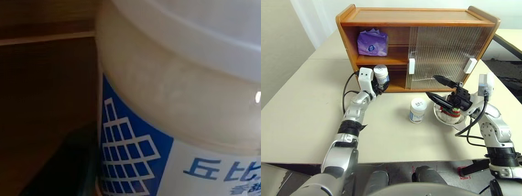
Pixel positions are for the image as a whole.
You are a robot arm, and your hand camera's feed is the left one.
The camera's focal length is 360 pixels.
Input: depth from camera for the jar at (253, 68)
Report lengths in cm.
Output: 5.2 cm
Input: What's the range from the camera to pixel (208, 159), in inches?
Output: 2.6 in
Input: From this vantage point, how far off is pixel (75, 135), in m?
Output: 0.096 m
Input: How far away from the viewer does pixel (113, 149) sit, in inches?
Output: 3.2 in
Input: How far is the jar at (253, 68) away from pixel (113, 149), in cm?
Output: 4.0 cm
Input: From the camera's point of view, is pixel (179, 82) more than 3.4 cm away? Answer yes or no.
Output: yes
